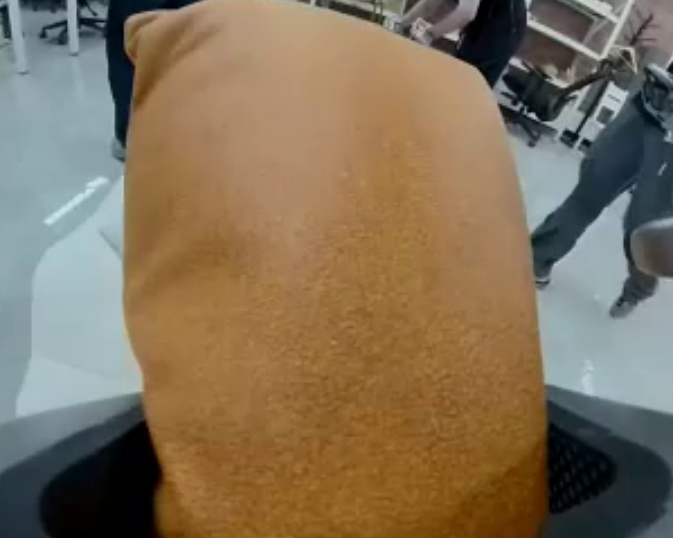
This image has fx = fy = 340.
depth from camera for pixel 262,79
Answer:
about 95 millimetres
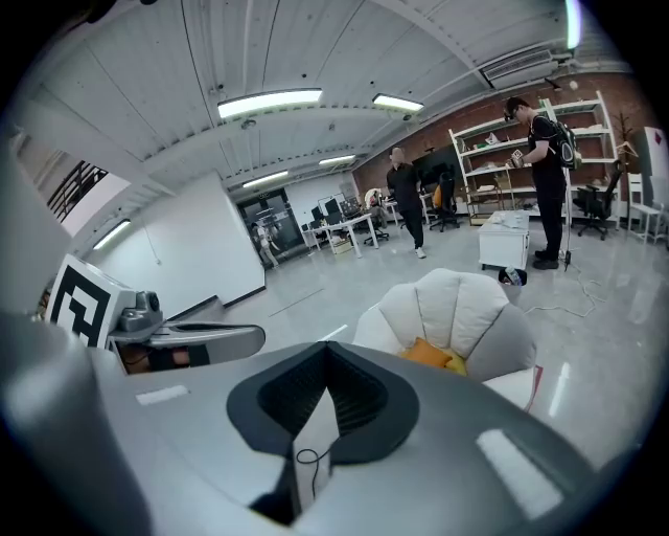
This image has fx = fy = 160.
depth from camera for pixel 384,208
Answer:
about 3490 millimetres
